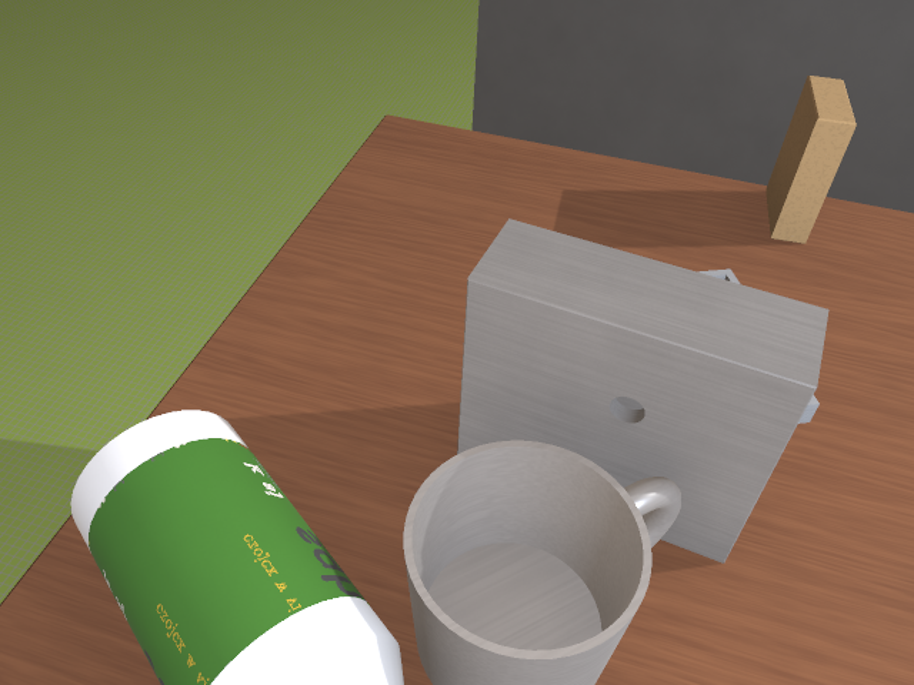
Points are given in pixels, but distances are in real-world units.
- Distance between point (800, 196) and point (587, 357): 0.23m
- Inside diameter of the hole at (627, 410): 0.01m
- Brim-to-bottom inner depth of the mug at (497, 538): 0.05m
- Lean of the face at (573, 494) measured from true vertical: 3°
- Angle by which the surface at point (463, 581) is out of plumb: 90°
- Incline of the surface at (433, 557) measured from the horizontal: 86°
